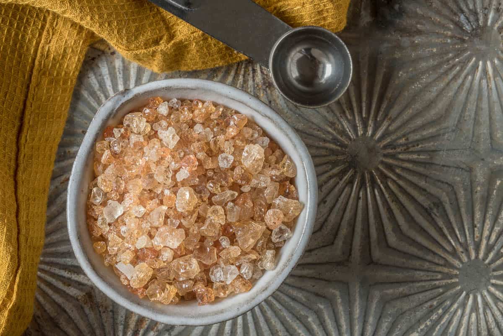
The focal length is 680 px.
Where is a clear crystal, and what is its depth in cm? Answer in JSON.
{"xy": [169, 237], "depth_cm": 23.7}
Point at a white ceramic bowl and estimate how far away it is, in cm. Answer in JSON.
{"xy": [86, 175], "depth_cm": 24.3}
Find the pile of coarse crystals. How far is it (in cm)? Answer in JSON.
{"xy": [189, 201], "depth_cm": 23.7}
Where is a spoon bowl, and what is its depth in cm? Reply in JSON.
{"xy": [310, 66], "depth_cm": 26.0}
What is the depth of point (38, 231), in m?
0.27
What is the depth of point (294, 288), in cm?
27.2
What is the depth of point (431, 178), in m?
0.27
